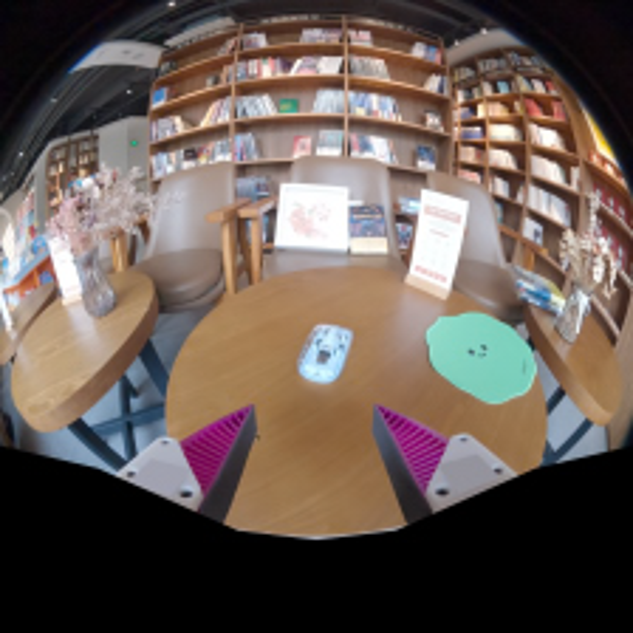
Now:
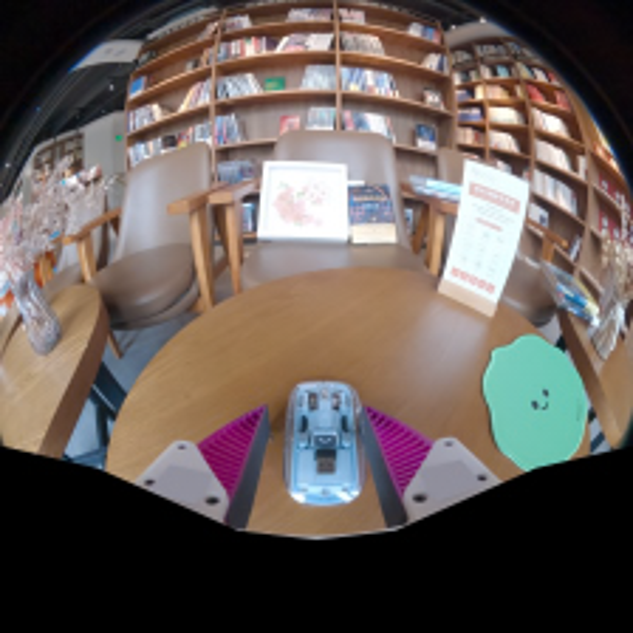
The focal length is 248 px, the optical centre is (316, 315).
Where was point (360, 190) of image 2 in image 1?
[359, 209]
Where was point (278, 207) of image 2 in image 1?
[291, 222]
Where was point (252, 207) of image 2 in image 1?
[268, 220]
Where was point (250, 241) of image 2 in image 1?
[267, 251]
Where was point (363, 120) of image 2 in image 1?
[368, 142]
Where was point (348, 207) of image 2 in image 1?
[349, 223]
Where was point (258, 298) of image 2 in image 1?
[280, 282]
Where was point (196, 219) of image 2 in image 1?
[227, 228]
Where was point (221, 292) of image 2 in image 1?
[240, 292]
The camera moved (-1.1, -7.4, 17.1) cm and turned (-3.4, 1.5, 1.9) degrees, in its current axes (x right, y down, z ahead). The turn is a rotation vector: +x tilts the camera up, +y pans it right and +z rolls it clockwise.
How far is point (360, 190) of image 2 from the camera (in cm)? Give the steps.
Same point in image 1: (359, 209)
Lens distortion: too large to triangulate
Estimated depth ≈ 76.4 cm
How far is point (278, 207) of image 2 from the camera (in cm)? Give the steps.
Same point in image 1: (291, 222)
Lens distortion: too large to triangulate
Estimated depth ≈ 76.5 cm
